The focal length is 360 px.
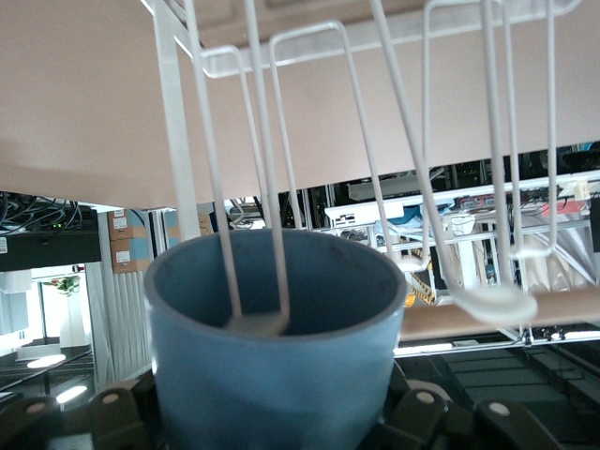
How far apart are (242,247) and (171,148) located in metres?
0.074

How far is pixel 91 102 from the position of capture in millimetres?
276

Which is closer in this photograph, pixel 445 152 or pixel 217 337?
pixel 217 337

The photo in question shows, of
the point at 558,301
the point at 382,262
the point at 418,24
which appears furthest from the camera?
the point at 418,24

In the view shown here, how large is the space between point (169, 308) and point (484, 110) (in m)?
0.459

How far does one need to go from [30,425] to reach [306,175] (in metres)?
0.633

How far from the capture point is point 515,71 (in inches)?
12.89

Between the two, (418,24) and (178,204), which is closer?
(178,204)

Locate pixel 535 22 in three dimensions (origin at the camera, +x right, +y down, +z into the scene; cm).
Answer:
(15.9, -14.2, 24.7)

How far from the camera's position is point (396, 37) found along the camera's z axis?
0.227 m

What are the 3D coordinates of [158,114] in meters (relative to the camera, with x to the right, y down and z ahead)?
(-0.127, -0.101, 0.318)

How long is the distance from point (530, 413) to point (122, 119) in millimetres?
343

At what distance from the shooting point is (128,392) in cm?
11.0

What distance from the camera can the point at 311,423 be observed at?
0.078m

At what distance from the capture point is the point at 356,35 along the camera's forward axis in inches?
9.01

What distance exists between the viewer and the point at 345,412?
3.18 inches

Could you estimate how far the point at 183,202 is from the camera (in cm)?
17.4
